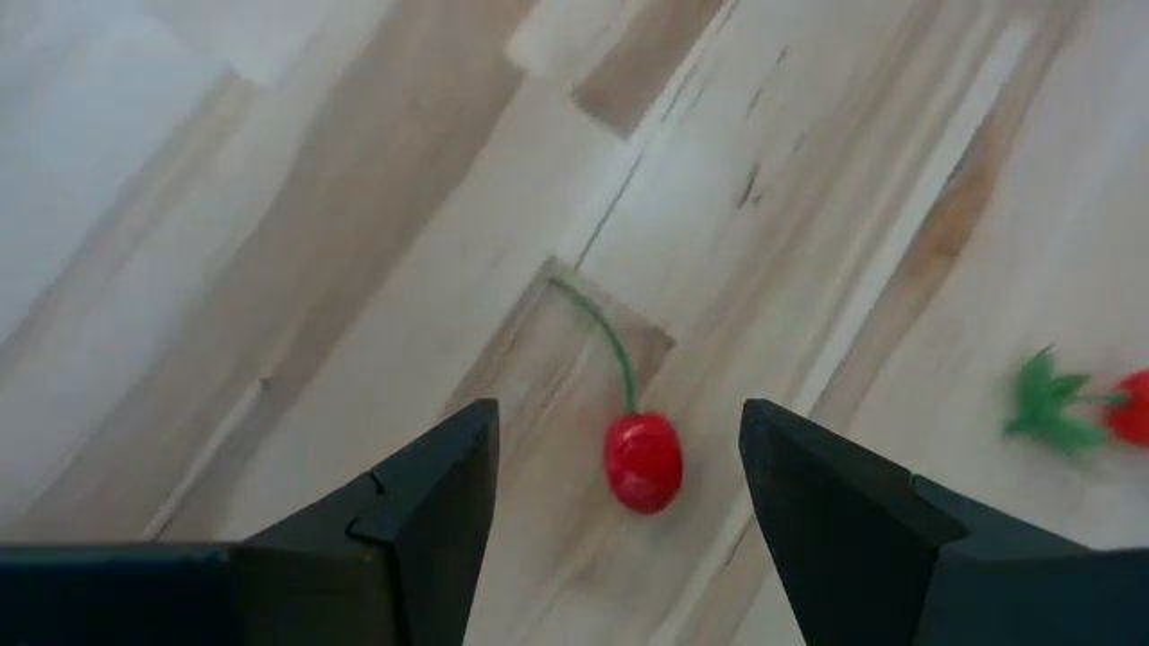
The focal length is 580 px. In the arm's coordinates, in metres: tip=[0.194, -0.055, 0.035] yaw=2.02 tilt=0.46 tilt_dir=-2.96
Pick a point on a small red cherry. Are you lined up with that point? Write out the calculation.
Small red cherry: pixel (645, 460)
Where the gripper would land: (591, 416)
Error right in the picture ≈ 0.011 m
Error up in the picture ≈ -0.011 m
Picture right, in the arm's axes = (cos(yaw), sin(yaw)) = (cos(2.02), sin(2.02)) = (-0.434, 0.901)
Picture up, in the arm's axes = (-sin(yaw), cos(yaw)) = (-0.901, -0.434)
Move = error right · picture right + error up · picture up = 0.011 · (-0.434, 0.901) + (-0.011) · (-0.901, -0.434) = (0.005, 0.015) m
Goal = tip + move = (0.194, -0.055) + (0.005, 0.015) = (0.199, -0.040) m
Distance to move = √(0.005² + 0.015²) = 0.016 m
Lined up (within 0.02 m)? 0.016 < 0.02, so yes
